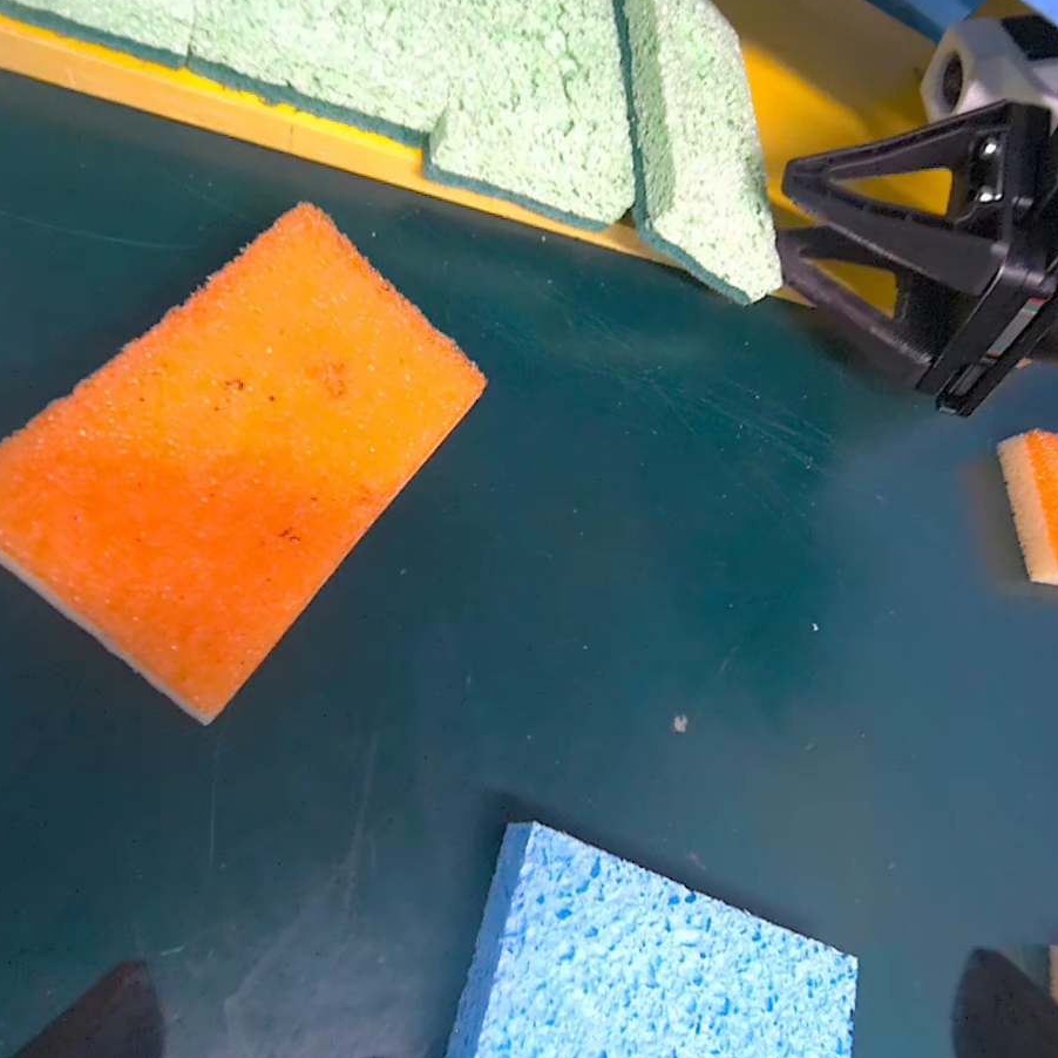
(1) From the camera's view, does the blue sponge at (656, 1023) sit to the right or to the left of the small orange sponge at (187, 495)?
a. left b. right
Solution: b
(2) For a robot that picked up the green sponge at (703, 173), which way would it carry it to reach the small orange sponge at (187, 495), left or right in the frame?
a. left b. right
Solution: a
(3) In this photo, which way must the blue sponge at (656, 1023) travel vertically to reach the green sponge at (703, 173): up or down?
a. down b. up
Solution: b
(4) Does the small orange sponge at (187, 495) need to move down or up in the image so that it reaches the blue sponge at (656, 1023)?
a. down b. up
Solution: a
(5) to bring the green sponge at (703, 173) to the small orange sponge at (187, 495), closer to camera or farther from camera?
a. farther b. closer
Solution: b
